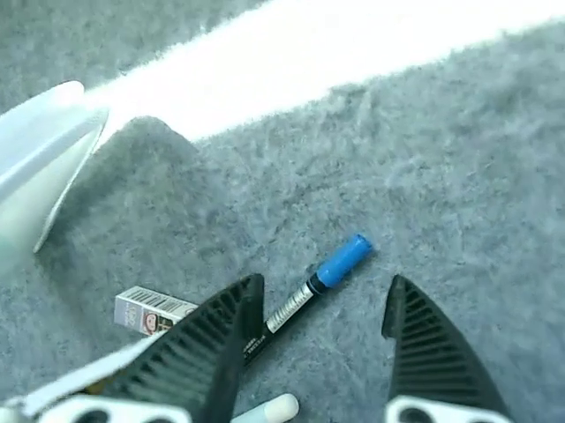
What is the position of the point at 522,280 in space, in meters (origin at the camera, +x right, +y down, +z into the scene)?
(0.088, 0.026, 0.154)

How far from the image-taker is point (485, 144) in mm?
153

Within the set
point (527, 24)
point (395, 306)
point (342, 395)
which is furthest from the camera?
point (342, 395)

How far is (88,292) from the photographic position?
233 mm

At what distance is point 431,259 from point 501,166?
0.148 feet

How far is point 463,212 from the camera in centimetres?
15.8

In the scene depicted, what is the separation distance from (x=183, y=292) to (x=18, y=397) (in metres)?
0.160

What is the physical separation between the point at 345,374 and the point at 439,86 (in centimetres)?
13.1

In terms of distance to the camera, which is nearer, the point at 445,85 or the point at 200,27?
the point at 445,85

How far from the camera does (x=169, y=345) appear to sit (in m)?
0.093

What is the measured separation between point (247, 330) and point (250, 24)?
138mm

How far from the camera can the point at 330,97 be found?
0.565 feet

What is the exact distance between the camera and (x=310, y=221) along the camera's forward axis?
0.593 ft

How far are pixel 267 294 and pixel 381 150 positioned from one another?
8.7 centimetres

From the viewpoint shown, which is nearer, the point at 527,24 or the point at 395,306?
the point at 395,306

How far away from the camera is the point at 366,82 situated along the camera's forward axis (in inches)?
6.55

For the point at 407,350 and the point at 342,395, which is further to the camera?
the point at 342,395

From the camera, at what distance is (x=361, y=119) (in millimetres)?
169

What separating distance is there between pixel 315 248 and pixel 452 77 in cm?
9.0

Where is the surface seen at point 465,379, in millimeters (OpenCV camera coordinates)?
(37, 35, 84)

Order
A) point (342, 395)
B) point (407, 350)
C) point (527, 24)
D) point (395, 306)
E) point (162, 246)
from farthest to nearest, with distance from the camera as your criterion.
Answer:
point (162, 246) > point (342, 395) > point (527, 24) > point (395, 306) > point (407, 350)

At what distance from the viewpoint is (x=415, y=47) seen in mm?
159

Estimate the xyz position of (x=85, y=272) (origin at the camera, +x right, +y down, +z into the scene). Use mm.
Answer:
(-121, 35, 232)
